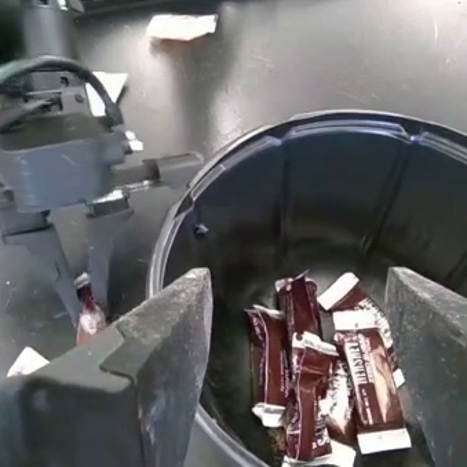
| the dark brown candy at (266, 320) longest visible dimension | 69 mm |
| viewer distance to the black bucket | 260 mm |
